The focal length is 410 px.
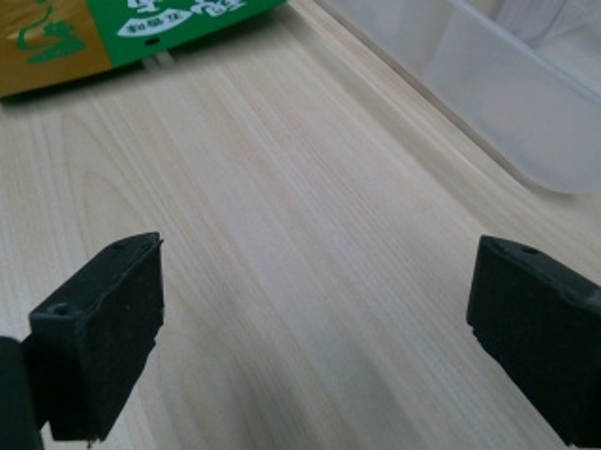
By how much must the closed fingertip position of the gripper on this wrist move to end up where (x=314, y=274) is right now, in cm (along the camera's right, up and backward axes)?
(0.3, -1.2, -3.8)

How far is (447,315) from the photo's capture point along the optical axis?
0.15 meters

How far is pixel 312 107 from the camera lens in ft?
0.65

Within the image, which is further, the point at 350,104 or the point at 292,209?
the point at 350,104

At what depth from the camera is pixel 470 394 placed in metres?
0.13

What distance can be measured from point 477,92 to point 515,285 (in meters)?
0.11

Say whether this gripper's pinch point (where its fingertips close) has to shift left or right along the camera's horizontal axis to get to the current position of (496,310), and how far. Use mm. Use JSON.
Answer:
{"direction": "right", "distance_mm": 40}

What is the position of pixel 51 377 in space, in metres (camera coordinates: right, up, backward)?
(-0.039, -0.024, -0.061)

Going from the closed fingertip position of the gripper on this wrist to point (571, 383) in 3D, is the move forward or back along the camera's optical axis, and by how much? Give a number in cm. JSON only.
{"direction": "back", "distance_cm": 4.1}

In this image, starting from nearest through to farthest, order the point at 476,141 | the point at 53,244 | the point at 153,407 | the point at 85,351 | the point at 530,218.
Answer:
the point at 85,351 → the point at 153,407 → the point at 53,244 → the point at 530,218 → the point at 476,141

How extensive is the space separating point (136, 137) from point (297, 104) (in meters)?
0.08

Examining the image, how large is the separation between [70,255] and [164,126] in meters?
0.07

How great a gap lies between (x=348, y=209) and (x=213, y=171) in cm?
5.9

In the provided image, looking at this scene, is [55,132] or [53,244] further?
[55,132]

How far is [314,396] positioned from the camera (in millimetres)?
128

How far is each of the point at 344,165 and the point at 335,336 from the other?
7.6 centimetres

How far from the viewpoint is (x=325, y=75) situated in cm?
21.0

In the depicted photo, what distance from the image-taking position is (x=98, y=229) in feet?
0.51

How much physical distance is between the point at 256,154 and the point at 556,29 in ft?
0.60

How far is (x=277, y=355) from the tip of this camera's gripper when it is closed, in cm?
4.3

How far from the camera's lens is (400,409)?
12.8 centimetres

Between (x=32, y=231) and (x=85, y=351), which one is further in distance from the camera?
(x=32, y=231)

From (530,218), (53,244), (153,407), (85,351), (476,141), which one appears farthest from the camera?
(476,141)

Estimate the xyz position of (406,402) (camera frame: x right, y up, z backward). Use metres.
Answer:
(0.033, -0.056, -0.129)

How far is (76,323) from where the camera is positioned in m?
0.06

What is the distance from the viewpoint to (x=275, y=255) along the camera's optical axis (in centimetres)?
15.4

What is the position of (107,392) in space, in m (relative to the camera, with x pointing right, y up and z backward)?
(-0.033, -0.028, -0.067)
